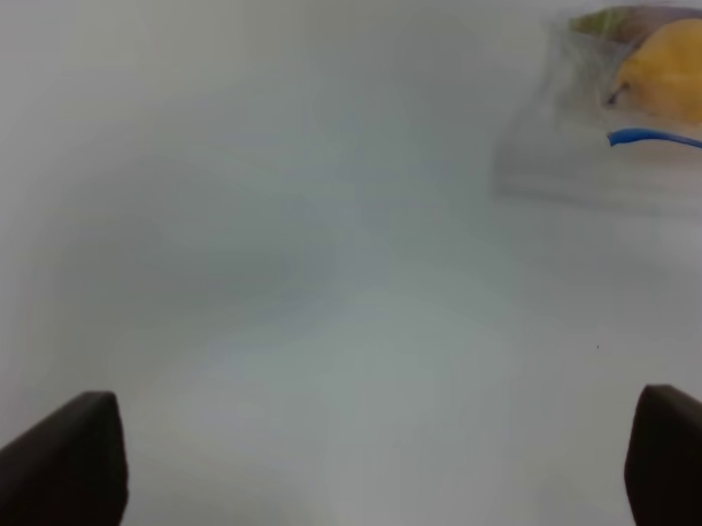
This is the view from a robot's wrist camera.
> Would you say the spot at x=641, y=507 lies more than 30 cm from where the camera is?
No.
